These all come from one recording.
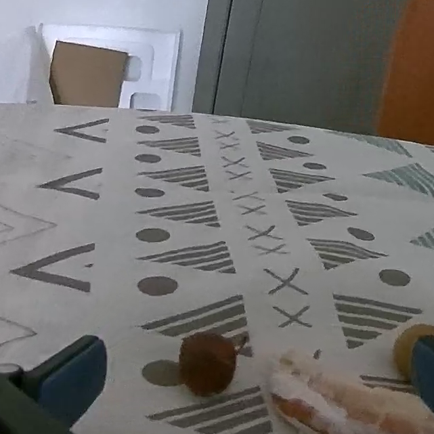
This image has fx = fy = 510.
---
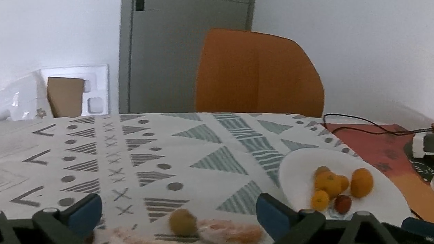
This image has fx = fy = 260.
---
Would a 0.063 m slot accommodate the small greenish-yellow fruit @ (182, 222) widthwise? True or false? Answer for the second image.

true

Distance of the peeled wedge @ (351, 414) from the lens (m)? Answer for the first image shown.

I'd say 0.175 m.

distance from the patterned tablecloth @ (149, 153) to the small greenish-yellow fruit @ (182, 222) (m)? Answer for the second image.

Close to 0.141 m.

